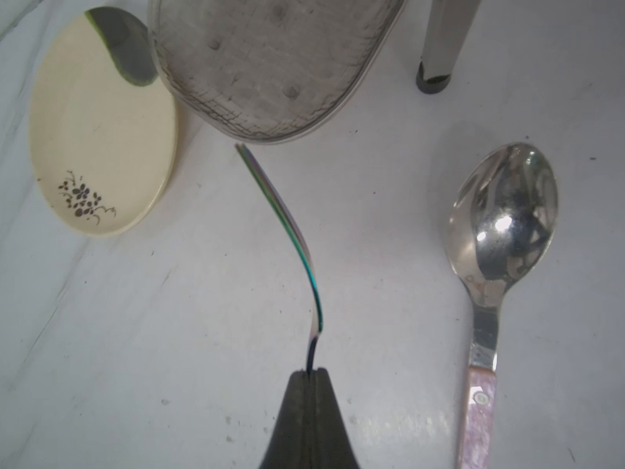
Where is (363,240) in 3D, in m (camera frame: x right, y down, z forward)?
(0.029, 0.003, 0.151)

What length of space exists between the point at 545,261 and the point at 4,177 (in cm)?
44.2

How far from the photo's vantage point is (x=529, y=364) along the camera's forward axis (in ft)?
0.42

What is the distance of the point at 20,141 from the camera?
25.1 centimetres

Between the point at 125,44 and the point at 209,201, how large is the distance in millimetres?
130

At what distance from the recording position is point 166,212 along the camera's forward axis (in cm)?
19.6

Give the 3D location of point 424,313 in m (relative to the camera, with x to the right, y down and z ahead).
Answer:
(0.060, 0.040, 0.142)

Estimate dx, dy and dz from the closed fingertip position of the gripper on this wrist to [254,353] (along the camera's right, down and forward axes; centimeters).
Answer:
(-4.0, 2.3, 8.0)

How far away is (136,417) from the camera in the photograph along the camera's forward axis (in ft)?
0.69

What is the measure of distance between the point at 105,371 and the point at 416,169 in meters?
0.28

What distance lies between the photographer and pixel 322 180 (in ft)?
0.52

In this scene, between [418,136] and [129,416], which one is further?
[129,416]

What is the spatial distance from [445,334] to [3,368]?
1.355 feet

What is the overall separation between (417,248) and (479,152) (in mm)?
54

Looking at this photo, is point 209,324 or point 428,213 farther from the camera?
point 209,324

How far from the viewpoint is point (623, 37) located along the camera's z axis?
4.51 inches

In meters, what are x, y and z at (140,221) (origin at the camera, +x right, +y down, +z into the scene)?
(-0.122, -0.009, 0.186)

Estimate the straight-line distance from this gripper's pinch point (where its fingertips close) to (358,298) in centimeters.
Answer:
6.5

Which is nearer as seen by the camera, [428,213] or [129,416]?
[428,213]

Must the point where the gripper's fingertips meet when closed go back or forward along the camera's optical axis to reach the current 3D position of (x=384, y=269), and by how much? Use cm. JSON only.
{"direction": "forward", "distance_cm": 5.3}

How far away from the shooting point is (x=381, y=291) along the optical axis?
5.86 inches

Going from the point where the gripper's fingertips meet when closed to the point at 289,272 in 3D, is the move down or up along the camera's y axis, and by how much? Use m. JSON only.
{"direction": "up", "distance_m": 0.029}

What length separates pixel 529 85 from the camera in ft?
0.41

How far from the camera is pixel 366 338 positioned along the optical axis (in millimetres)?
152

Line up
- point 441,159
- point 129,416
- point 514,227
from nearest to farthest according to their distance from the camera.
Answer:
point 514,227 < point 441,159 < point 129,416

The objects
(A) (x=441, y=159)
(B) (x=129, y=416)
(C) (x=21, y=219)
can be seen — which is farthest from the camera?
(C) (x=21, y=219)

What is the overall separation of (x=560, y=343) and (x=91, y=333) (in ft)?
1.06
